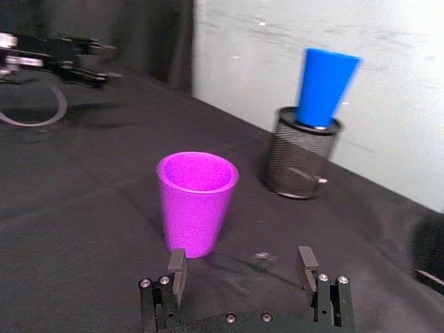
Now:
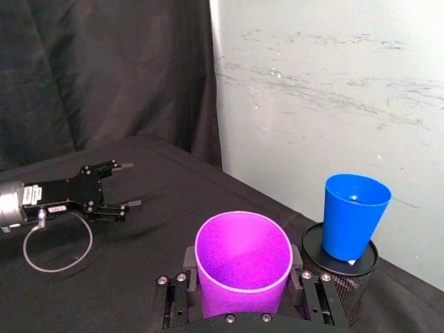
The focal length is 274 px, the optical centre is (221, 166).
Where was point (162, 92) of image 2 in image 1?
[143, 24]
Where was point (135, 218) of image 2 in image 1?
[108, 114]
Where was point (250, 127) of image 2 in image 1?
[227, 77]
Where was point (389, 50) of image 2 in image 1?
out of view
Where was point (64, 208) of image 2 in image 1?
[39, 63]
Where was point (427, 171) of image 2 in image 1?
[385, 116]
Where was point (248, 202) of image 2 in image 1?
[222, 120]
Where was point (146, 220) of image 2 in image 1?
[119, 118]
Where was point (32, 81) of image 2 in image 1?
out of view
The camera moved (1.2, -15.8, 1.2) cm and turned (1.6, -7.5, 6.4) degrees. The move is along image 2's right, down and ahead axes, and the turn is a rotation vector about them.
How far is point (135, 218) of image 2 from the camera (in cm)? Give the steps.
Same point in image 1: (108, 114)
Lens distortion: small
Corrected for the turn = (108, 114) rotated by (-1.6, 7.5, -6.4) degrees = (144, 134)
Disparity in y = 134 − 218 = -84 px
Pixels from centre = 134 − 166 = -32 px
Depth = (focal length × move down − pixels from centre × move ahead) ÷ disparity = (274 × (-15.8) − (-32) × 1.2) ÷ (-84) = (-4329.2 − (-38.4)) ÷ (-84) = -4290.8 ÷ (-84) = 51.1 cm
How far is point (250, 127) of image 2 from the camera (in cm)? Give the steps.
Same point in image 1: (227, 77)
Lens distortion: small
Corrected for the turn = (227, 77) rotated by (-1.6, 7.5, -6.4) degrees = (253, 82)
Disparity in y = 82 − 127 = -45 px
Pixels from centre = 82 − 166 = -84 px
Depth = (focal length × move down − pixels from centre × move ahead) ÷ disparity = (274 × (-15.8) − (-84) × 1.2) ÷ (-45) = (-4329.2 − (-100.8)) ÷ (-45) = -4228.4 ÷ (-45) = 94.0 cm
